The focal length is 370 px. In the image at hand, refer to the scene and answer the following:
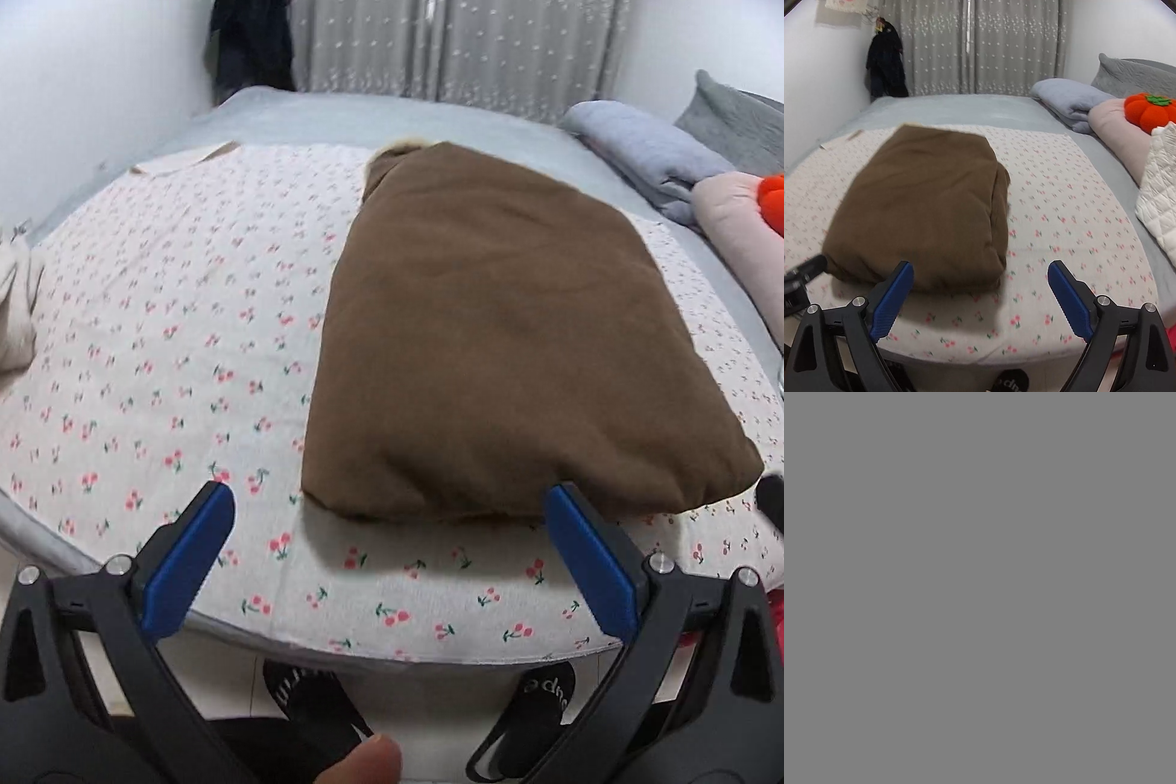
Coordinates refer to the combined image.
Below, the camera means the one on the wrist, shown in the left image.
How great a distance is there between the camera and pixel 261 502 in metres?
0.20

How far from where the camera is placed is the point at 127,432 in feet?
0.73

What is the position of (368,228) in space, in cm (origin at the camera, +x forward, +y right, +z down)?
(25.4, -1.7, -12.0)

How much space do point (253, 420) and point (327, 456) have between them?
0.300 ft

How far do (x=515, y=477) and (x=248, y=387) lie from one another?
19.3cm

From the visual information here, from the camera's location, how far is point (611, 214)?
0.882 ft

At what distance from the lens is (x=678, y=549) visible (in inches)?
7.29

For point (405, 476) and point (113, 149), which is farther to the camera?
point (113, 149)

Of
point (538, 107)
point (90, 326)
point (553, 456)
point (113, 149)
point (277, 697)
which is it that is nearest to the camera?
point (553, 456)

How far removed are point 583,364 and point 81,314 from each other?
45.4 cm

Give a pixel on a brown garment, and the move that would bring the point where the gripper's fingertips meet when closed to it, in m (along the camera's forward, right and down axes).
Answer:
(501,338), offset (0.062, 0.060, -0.062)

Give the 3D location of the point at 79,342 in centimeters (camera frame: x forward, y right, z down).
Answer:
(26.7, -30.6, -4.8)

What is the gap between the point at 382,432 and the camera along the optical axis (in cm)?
16.8

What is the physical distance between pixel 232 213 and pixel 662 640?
1.783ft

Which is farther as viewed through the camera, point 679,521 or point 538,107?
point 538,107

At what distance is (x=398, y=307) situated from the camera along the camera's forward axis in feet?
0.66

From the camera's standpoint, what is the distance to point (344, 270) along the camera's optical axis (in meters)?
0.24

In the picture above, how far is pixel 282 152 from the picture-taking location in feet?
1.92
